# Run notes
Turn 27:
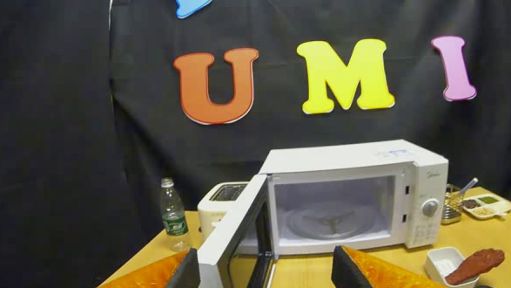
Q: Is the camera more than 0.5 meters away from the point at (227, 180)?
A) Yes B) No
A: A)
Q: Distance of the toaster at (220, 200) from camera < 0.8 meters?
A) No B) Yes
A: B)
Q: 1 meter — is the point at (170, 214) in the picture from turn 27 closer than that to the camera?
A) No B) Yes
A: B)
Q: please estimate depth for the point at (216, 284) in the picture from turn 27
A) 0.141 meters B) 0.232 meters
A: B)
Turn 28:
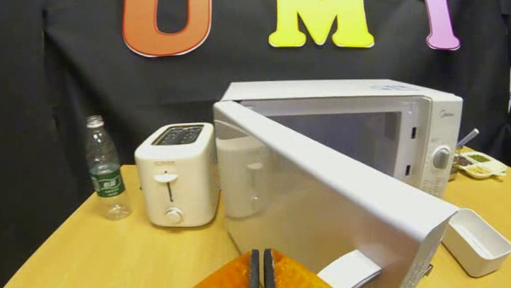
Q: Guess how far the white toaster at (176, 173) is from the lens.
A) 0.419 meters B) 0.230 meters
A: A)
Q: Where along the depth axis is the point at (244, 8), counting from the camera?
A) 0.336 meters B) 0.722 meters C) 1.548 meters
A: B)
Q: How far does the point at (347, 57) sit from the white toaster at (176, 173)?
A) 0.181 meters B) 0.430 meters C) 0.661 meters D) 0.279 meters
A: C)
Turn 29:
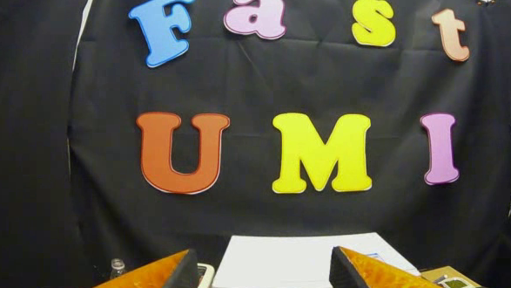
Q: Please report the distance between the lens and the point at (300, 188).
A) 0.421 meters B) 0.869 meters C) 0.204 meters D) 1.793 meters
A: B)
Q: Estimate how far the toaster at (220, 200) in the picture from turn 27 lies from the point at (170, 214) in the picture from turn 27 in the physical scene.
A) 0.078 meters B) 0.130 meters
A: B)
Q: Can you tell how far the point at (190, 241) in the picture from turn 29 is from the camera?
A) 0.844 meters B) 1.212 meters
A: A)
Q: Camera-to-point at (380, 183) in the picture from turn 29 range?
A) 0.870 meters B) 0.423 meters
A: A)
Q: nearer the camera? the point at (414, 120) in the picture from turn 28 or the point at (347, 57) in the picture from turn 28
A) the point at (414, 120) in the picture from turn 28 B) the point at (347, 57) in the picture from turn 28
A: A)
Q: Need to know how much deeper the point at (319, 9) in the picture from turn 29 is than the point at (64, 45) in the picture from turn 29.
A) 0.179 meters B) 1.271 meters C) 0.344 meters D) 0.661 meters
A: A)
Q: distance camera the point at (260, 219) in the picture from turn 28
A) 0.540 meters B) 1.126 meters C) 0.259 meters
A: C)
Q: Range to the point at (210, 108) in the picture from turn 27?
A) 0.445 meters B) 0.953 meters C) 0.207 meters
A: B)
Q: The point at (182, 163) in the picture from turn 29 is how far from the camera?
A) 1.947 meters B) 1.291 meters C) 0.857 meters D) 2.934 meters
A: C)
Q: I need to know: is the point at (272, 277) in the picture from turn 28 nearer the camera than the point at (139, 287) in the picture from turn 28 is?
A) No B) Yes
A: B)
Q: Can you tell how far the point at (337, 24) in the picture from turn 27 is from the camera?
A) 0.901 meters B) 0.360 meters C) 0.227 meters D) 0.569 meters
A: A)
